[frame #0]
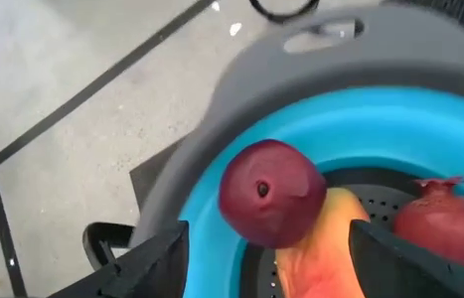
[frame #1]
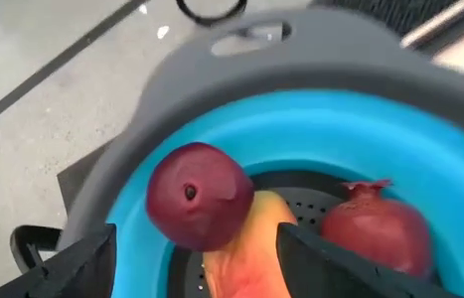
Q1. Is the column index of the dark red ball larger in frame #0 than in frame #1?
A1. yes

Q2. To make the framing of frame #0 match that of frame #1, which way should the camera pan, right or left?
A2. right

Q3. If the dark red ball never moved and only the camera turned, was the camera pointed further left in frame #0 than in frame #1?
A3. yes

